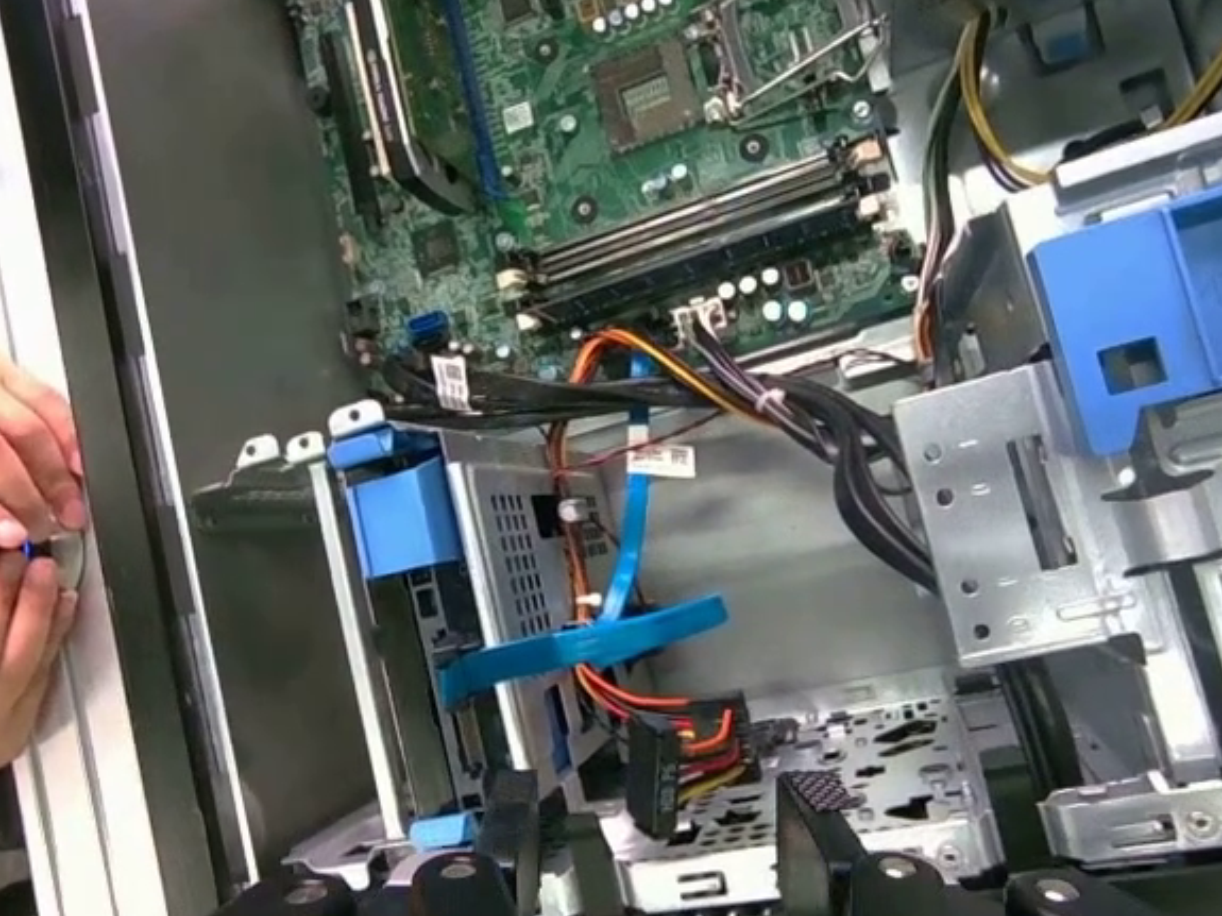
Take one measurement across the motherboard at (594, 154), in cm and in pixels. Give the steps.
Physical size ≈ 25.4 cm
Edges: (329, 183), (885, 124)
Size in the image = √((885 - 329)² + (183 - 124)²) = 559 px
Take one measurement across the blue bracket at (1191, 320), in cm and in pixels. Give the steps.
Physical size ≈ 3.8 cm
Edges: (1148, 211), (1219, 391)
Size in the image = √((1219 - 1148)² + (391 - 211)²) = 193 px
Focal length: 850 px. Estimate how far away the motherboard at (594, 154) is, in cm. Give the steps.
Depth = focal length × physical size / size in the image = 850 × 25.4 / 559 = 38.6 cm
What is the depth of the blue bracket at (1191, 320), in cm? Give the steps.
Depth = focal length × physical size / size in the image = 850 × 3.8 / 193 = 16.7 cm
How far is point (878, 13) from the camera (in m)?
0.307
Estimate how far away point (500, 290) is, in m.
0.375
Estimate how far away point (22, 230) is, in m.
0.487
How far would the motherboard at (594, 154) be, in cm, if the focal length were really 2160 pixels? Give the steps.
Depth = focal length × physical size / size in the image = 2160 × 25.4 / 559 = 98.1 cm
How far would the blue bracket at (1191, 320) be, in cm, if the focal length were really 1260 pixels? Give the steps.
Depth = focal length × physical size / size in the image = 1260 × 3.8 / 193 = 24.8 cm
